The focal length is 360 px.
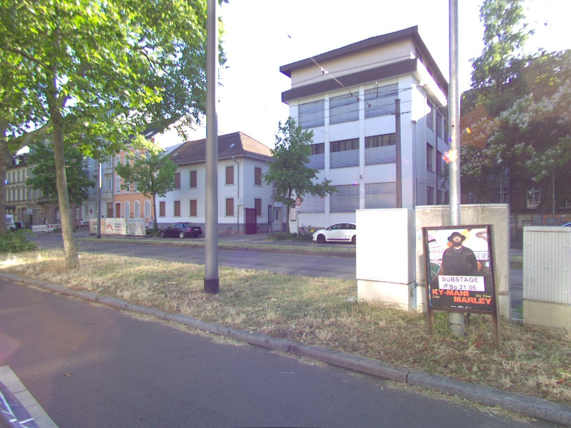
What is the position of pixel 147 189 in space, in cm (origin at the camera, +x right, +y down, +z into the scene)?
(-1516, -256, 3880)

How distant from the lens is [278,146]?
27.3 meters

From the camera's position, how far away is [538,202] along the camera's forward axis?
3804cm

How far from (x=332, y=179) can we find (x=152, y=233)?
1937cm

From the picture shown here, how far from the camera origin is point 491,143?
24618 millimetres

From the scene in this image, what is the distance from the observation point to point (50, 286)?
751cm

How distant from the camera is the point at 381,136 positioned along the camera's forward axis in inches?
1118

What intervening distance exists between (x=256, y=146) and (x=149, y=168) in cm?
1214

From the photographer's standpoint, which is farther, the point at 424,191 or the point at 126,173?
the point at 126,173

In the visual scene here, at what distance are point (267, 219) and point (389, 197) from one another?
15409 millimetres

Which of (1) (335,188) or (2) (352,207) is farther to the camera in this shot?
(2) (352,207)

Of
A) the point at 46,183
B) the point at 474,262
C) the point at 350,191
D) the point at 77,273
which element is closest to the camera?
the point at 474,262

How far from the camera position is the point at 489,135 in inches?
864

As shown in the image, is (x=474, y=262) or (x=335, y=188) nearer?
(x=474, y=262)

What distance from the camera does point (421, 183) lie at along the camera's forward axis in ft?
94.5

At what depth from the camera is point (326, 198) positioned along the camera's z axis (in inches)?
1206

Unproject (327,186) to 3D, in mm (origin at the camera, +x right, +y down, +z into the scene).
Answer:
(3189, -2100, 27410)

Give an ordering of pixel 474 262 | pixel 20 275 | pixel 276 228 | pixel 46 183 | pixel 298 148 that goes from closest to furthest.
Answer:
pixel 474 262, pixel 20 275, pixel 298 148, pixel 276 228, pixel 46 183

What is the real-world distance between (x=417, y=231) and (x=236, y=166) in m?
32.8

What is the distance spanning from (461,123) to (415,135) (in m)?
24.8

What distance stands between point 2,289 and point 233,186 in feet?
96.5

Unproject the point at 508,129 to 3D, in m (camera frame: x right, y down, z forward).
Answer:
(14.03, -5.18, 22.67)

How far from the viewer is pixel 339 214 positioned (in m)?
30.0
